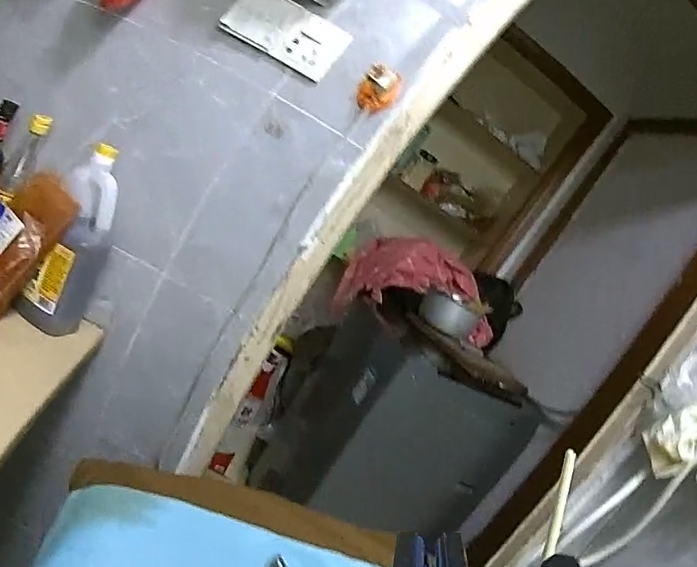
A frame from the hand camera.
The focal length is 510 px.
Q1. need distance the striped cloth at x=149, y=547 to point x=298, y=107
Give it in centimeters. A rough figure will do. Answer in JSON.
A1. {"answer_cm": 57}

Q2. How far back from the lens is the open doorway at x=515, y=306? Give it in centimeters. A rough figure will do. Answer in JSON.
A2. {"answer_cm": 186}

Q3. Which has the larger depth value, the striped cloth at x=149, y=547 or point x=554, y=365? Answer in JSON.
A3. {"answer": "point x=554, y=365"}

